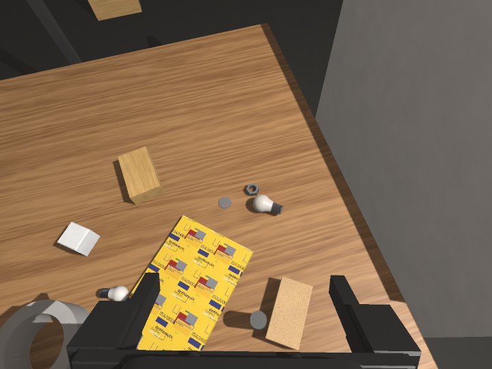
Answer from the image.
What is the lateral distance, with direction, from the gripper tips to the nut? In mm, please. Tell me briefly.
8 millimetres right or so.
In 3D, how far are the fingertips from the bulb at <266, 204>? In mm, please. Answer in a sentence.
Distance is 323 millimetres.
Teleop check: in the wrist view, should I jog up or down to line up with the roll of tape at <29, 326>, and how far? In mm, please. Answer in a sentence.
Shift 212 millimetres down to line up.
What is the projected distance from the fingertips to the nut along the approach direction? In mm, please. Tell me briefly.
357 millimetres or so.
